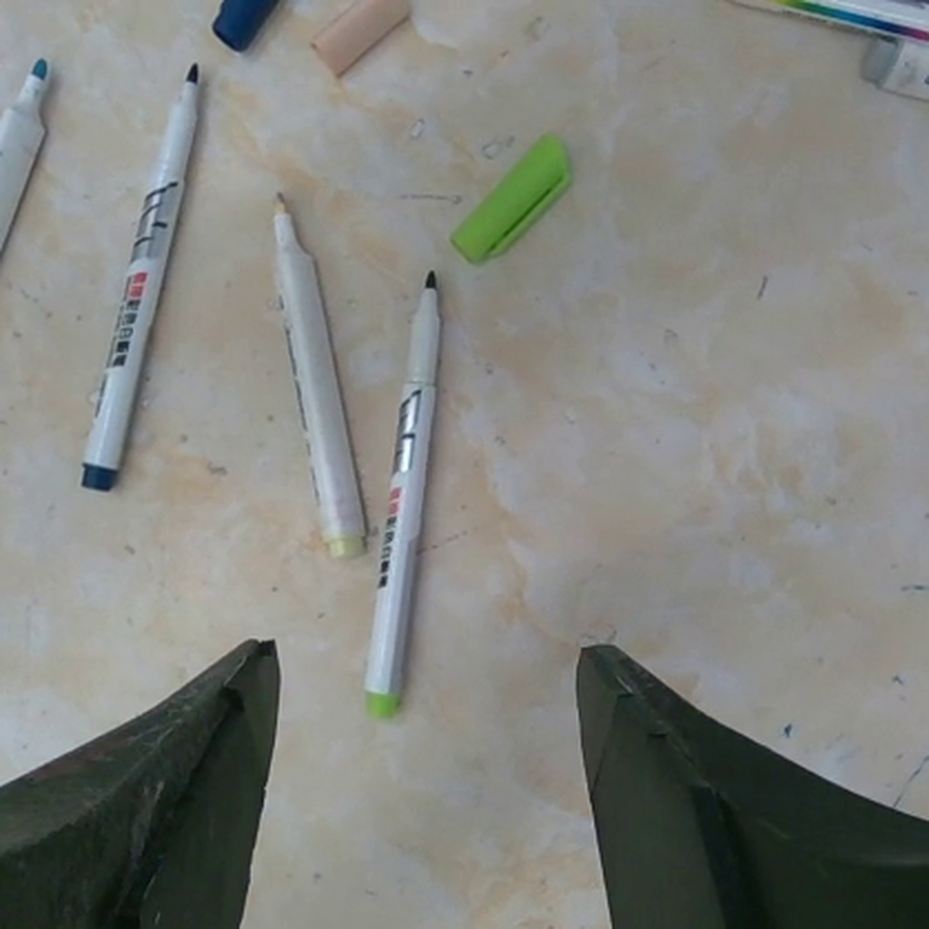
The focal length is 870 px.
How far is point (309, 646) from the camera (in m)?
0.269
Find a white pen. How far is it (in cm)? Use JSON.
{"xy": [169, 182], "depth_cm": 26.5}
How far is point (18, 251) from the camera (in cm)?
27.7
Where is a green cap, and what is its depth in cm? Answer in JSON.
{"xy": [537, 178], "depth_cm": 25.6}
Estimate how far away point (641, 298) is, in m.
0.262
